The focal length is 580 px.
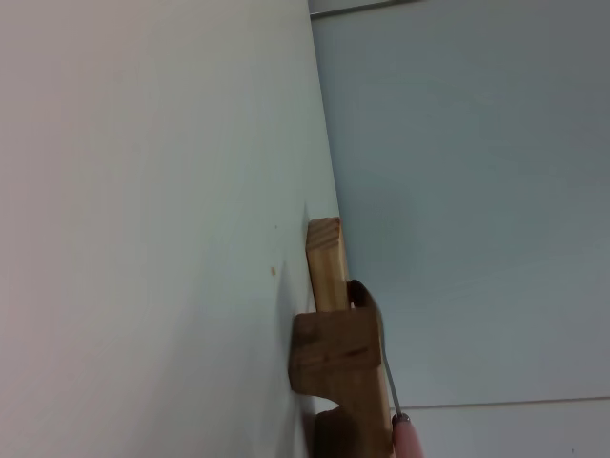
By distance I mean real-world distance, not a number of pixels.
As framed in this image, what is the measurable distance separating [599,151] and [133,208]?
18.28 inches

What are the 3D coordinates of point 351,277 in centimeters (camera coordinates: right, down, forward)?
(4.9, 4.3, 53.8)

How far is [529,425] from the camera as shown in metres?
0.608

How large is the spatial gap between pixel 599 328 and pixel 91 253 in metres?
0.564

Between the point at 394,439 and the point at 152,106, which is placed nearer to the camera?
the point at 152,106

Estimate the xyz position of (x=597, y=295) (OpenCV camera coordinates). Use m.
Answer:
(0.267, 0.057, 0.525)

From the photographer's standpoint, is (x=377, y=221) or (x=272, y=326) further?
(x=377, y=221)

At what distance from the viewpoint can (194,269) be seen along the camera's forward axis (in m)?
0.110

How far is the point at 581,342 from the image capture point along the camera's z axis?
54.9 centimetres

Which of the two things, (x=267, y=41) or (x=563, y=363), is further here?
(x=563, y=363)

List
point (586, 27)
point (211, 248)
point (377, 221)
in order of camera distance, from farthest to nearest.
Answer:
point (377, 221)
point (586, 27)
point (211, 248)

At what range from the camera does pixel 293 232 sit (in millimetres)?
232

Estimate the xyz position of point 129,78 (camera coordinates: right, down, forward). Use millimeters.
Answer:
(-26, -24, 90)

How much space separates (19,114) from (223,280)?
0.071 m

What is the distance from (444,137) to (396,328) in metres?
0.195

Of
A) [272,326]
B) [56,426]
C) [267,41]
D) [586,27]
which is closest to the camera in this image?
[56,426]

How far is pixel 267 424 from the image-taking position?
15.2 centimetres

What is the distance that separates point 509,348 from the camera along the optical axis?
561 mm

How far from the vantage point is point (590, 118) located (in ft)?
1.488

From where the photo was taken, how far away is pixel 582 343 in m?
0.550

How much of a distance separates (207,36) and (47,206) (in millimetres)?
86

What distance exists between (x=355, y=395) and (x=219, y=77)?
0.349 ft

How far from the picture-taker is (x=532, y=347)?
1.831 ft
